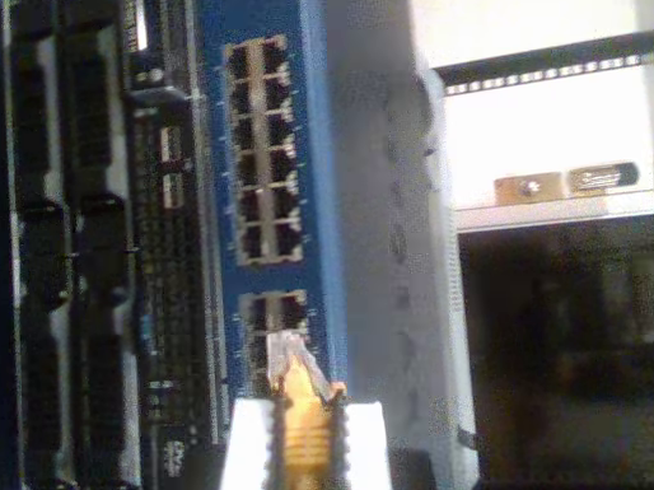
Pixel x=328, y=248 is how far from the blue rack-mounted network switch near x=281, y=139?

Roughly 4.5 centimetres in a straight line.

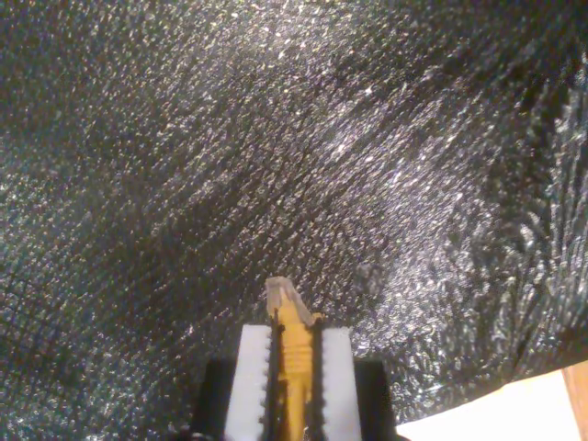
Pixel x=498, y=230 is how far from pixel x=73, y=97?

Roughly 24.9 centimetres in a straight line.

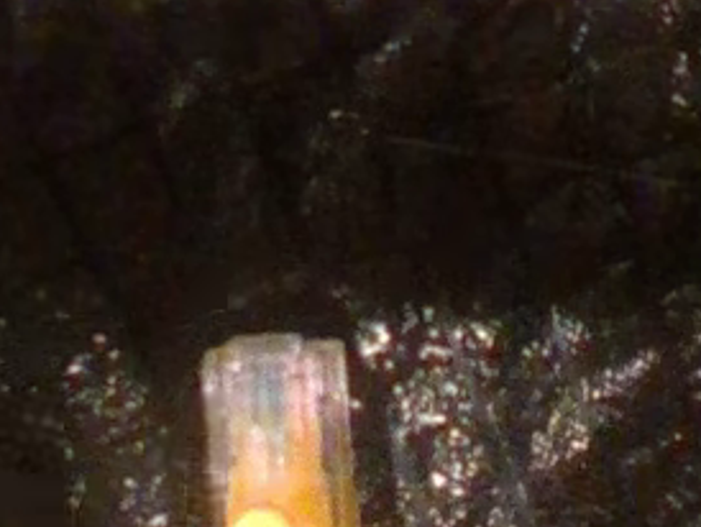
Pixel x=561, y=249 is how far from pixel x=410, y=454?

Roughly 2.3 centimetres in a straight line.

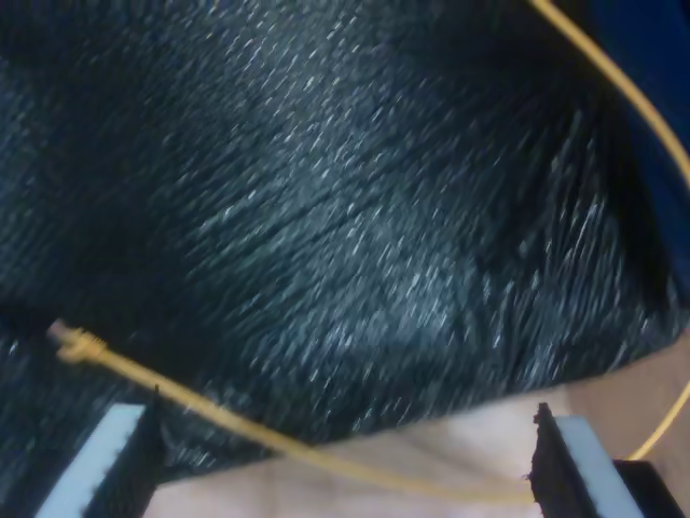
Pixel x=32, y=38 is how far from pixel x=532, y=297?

Roughly 38.9 centimetres in a straight line.

